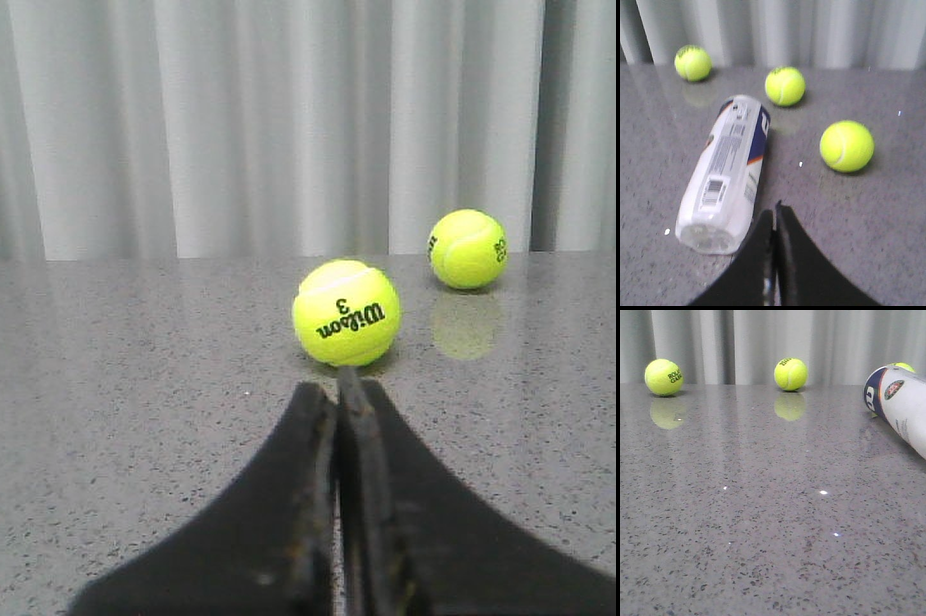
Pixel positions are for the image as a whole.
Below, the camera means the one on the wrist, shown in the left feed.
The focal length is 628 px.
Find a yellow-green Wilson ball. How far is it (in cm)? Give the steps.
Pixel: (346, 312)
Edge pixels: (293, 312), (402, 312)
Apparent size = 402 - 293 = 109 px
True size ≈ 6.8 cm
Distance = focal length * true size / apparent size = 628 * 6.8 / 109 = 39.2 cm
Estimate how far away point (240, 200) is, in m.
0.689
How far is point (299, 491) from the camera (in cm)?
7.5
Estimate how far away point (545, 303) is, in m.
0.510
